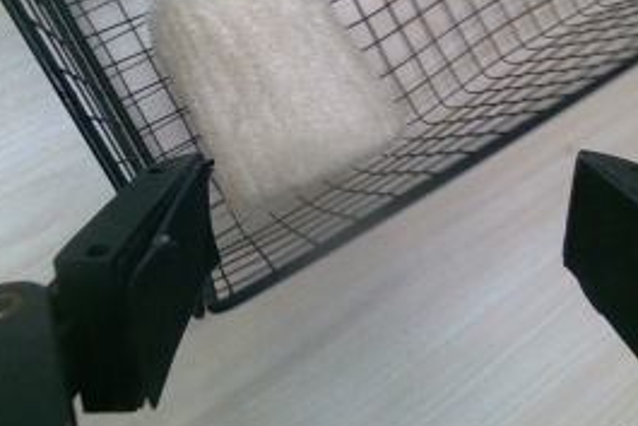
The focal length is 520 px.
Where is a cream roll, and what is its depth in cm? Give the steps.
Pixel: (273, 78)
Endpoints: (188, 120), (343, 31)
Size in pixels = √((343 - 188)² + (120 - 31)²) = 179 px
Real size ≈ 5.6 cm
Depth = focal length × real size / size in pixels = 520 × 5.6 / 179 = 16.3 cm
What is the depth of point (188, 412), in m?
0.206
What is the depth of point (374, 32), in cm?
23.1
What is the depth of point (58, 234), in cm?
19.3
